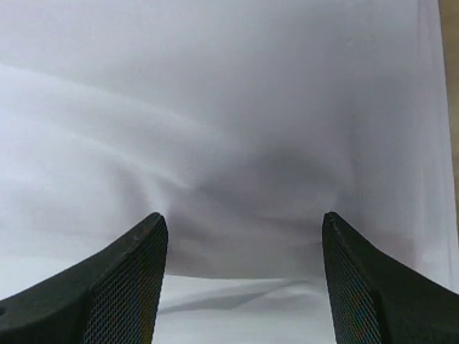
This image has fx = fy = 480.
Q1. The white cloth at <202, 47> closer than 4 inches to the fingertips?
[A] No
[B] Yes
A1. [B]

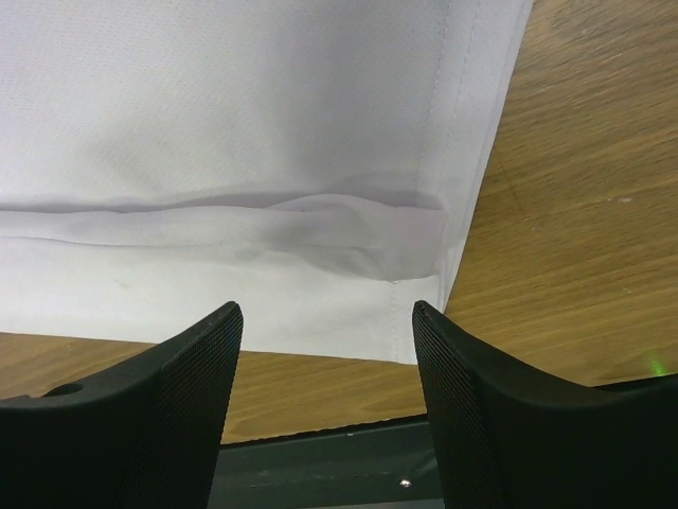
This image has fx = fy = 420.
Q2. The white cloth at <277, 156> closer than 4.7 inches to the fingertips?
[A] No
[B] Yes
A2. [B]

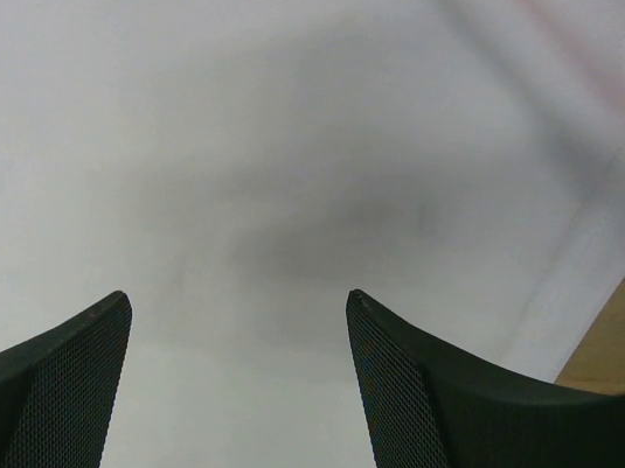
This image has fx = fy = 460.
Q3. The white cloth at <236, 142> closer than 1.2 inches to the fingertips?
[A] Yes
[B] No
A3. [B]

